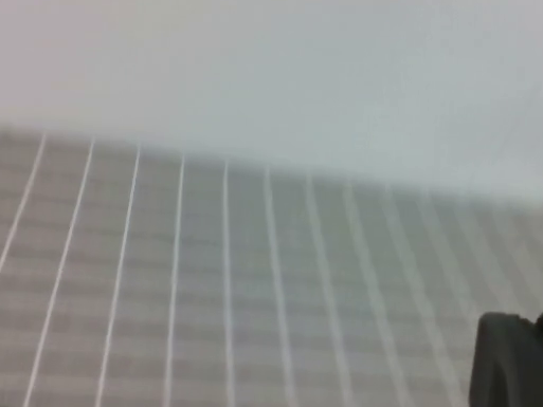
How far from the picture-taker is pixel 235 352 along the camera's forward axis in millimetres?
506

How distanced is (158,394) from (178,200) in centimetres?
22.2

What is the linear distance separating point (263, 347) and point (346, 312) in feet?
0.28

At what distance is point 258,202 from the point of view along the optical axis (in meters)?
0.65

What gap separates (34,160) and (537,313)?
506 mm

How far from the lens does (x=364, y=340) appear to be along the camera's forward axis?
53.5 centimetres

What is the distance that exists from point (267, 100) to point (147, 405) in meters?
0.33

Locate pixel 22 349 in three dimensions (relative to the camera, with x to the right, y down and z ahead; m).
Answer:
(-0.185, 0.109, 0.481)

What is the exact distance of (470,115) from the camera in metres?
0.67

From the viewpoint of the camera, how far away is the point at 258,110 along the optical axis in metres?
0.67

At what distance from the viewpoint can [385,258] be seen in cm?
61.7

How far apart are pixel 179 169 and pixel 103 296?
0.19 metres

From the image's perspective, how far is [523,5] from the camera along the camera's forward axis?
595 millimetres

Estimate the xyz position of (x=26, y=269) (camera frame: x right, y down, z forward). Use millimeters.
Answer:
(-204, 55, 540)

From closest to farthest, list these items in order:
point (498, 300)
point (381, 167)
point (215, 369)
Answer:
point (215, 369) → point (498, 300) → point (381, 167)

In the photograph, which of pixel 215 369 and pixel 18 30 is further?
pixel 18 30

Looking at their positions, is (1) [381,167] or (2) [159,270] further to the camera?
(1) [381,167]

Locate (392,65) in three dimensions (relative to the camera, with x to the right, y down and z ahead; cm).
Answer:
(11.8, -13.5, 63.2)

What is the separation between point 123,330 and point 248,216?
18.1cm

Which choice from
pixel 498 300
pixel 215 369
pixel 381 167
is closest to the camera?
pixel 215 369

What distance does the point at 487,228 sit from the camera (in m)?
0.68

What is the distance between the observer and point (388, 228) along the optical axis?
0.65 metres

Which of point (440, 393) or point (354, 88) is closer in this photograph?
point (440, 393)
